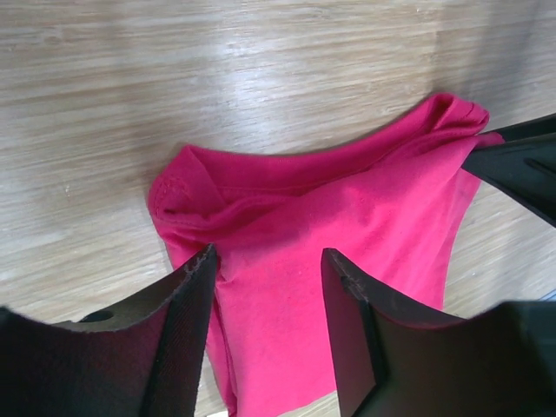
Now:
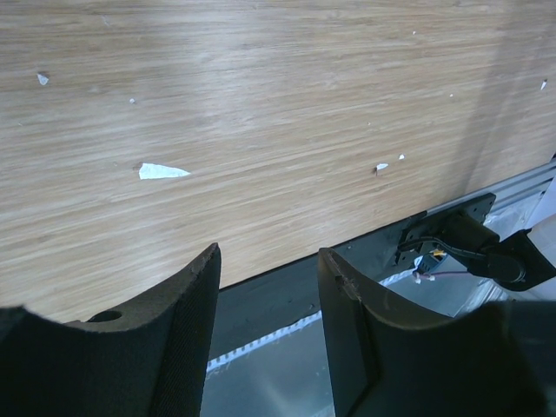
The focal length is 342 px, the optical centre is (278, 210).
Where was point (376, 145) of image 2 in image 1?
hidden
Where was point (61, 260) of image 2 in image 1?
out of view
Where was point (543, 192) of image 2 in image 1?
out of view
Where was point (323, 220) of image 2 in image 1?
hidden
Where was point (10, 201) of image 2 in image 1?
out of view
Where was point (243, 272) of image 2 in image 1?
out of view
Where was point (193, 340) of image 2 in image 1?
on the gripper
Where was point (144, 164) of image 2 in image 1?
[208, 416]
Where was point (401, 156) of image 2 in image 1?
hidden
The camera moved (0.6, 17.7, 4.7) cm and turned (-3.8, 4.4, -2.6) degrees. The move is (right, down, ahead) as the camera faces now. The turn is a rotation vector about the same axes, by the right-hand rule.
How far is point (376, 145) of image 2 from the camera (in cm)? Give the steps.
Match in image 1: hidden, so can't triangulate
Estimated depth: about 34.1 cm
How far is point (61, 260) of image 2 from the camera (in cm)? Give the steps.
Match in image 1: out of view, so can't triangulate
Estimated depth: about 23.8 cm
